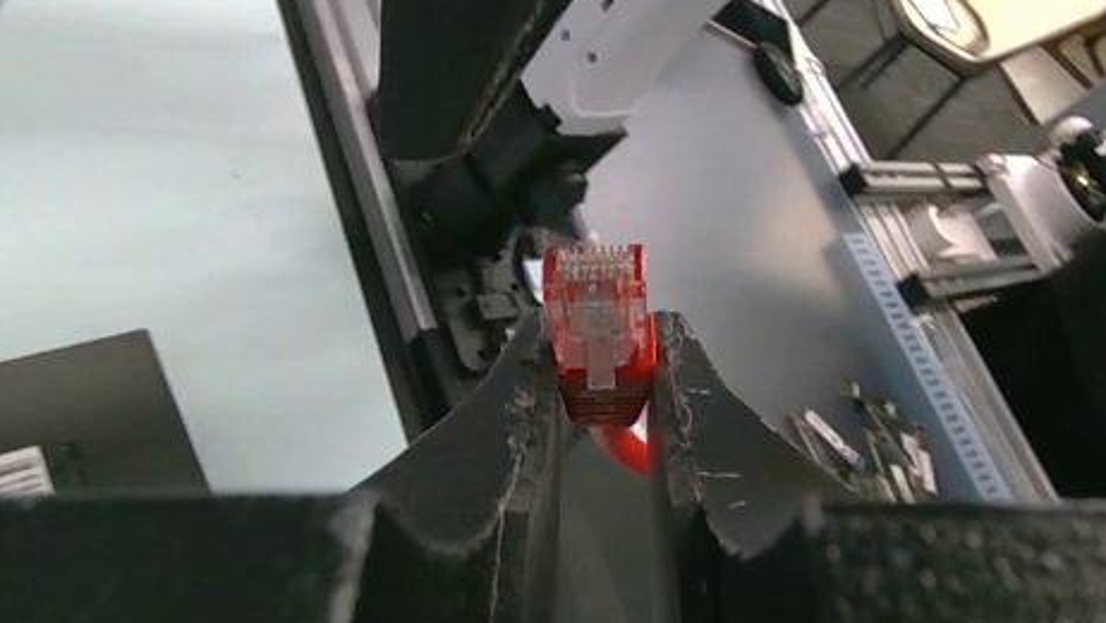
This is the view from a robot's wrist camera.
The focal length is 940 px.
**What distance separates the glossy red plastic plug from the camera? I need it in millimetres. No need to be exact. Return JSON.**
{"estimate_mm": 119}

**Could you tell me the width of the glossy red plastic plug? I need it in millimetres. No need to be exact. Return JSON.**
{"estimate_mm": 13}

